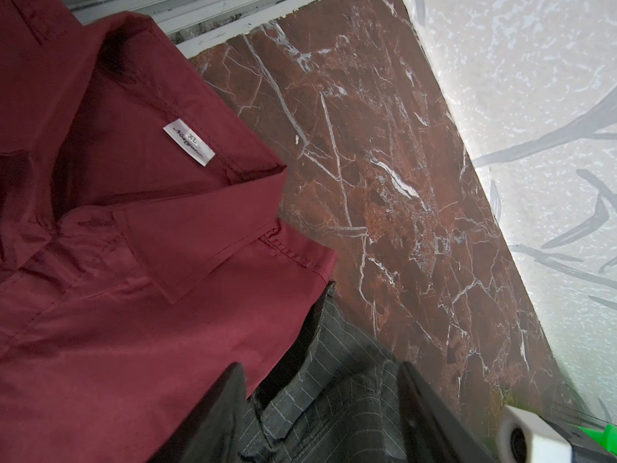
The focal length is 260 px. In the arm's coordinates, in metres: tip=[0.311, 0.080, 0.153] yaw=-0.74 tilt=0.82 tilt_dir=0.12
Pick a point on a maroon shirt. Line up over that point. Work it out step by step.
Maroon shirt: at (132, 273)
Where the gripper would land: (231, 326)
Error right in the picture: about -0.057 m
Error up in the picture: about 0.034 m
Picture right, in the arm's axes = (cos(yaw), sin(yaw)) = (cos(-0.74), sin(-0.74)) = (0.738, -0.674)
Picture up, in the arm's axes = (-sin(yaw), cos(yaw)) = (0.674, 0.738)
Move = error right * picture right + error up * picture up = -0.057 * (0.738, -0.674) + 0.034 * (0.674, 0.738) = (-0.019, 0.064) m
Goal = tip + move = (0.311, 0.080) + (-0.019, 0.064) = (0.292, 0.144) m
Length of the move = sqrt((-0.019)^2 + 0.064^2) = 0.067 m
Lined up to begin with (within 0.02 m)? 0.067 >= 0.02, so no
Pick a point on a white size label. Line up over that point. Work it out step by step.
White size label: at (181, 133)
Where the gripper would land: (231, 326)
Error right in the picture: about -0.035 m
Error up in the picture: about 0.121 m
Picture right, in the arm's axes = (cos(yaw), sin(yaw)) = (cos(-0.74), sin(-0.74)) = (0.738, -0.674)
Picture up, in the arm's axes = (-sin(yaw), cos(yaw)) = (0.674, 0.738)
Move = error right * picture right + error up * picture up = -0.035 * (0.738, -0.674) + 0.121 * (0.674, 0.738) = (0.056, 0.113) m
Goal = tip + move = (0.311, 0.080) + (0.056, 0.113) = (0.367, 0.193) m
Length of the move = sqrt(0.056^2 + 0.113^2) = 0.126 m
Lined up to begin with (within 0.02 m)? 0.126 >= 0.02, so no
